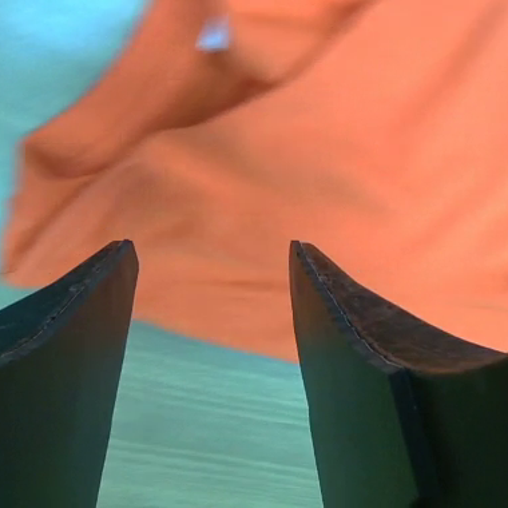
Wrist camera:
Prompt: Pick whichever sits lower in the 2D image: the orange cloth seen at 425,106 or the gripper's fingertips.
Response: the gripper's fingertips

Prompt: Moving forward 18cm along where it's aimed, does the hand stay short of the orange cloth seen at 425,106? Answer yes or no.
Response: no

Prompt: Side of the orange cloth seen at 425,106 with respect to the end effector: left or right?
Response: right

